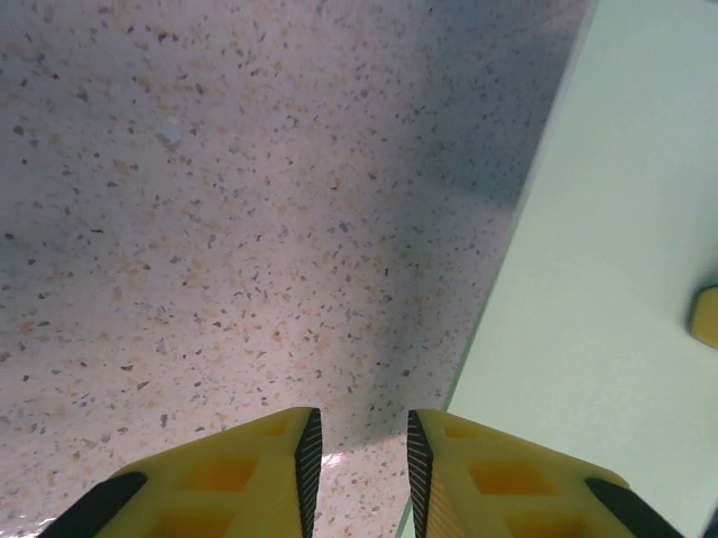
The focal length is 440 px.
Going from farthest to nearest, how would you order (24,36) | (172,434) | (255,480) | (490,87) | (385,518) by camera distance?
(490,87) → (385,518) → (172,434) → (24,36) → (255,480)

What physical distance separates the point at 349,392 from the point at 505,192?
13.7 cm

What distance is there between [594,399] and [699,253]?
5.4 cm

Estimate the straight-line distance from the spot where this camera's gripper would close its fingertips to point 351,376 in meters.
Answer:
0.09

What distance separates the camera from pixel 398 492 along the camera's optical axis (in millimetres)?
202

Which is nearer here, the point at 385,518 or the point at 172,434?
the point at 172,434

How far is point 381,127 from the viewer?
0.19 meters

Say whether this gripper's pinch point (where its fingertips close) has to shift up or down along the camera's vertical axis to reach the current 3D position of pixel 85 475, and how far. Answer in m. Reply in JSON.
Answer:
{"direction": "down", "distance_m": 0.030}

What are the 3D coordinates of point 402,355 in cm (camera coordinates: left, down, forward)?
(-2.0, 4.0, 20.1)

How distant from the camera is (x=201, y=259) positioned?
15.1 cm

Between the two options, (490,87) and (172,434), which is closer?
(172,434)

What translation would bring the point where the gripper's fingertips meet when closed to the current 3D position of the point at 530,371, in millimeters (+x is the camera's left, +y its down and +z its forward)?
(-52, -2, 42)

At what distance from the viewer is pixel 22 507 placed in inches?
4.91

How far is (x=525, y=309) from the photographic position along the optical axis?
13.2 cm

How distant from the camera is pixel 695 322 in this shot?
13.1 cm

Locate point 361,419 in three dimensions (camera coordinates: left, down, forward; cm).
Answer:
(-0.1, 6.6, 19.0)

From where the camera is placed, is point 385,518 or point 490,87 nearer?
point 385,518

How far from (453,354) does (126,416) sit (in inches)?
5.77

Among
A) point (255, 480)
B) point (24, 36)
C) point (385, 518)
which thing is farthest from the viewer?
point (385, 518)

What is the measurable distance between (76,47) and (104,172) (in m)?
0.04

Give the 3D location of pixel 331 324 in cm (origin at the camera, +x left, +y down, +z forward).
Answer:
(1.1, 2.3, 18.0)

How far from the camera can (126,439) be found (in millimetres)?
139

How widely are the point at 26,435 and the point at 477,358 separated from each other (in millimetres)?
135

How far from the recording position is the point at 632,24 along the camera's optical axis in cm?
11.8

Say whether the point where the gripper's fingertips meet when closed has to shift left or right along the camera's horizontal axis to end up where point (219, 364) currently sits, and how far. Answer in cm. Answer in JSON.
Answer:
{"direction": "left", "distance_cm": 5.1}

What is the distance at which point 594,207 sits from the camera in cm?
12.5

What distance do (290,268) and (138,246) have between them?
54mm
